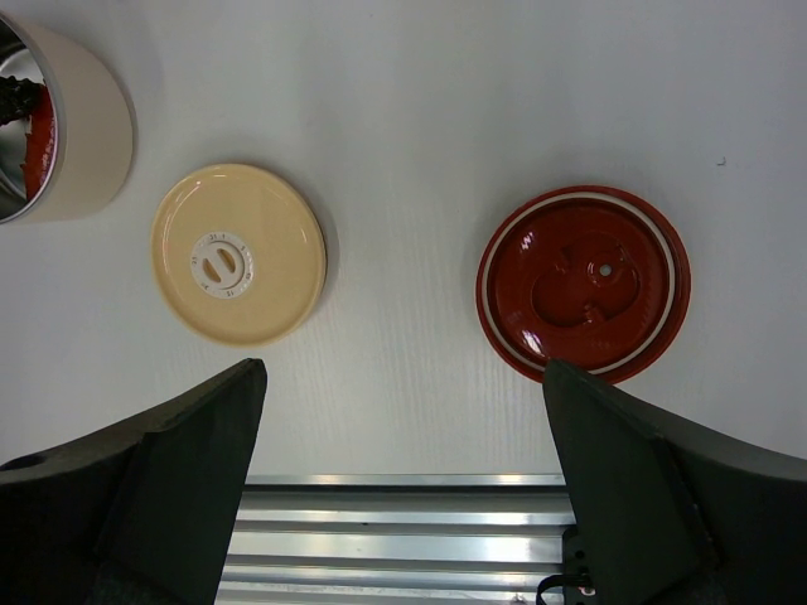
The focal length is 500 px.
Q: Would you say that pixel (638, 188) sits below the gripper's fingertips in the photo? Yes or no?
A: no
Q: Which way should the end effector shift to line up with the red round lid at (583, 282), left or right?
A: right
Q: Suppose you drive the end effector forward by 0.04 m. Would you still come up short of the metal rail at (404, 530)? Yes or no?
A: no
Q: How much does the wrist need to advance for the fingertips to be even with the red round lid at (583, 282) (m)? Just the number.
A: 0.113
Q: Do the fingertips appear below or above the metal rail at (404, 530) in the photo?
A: above
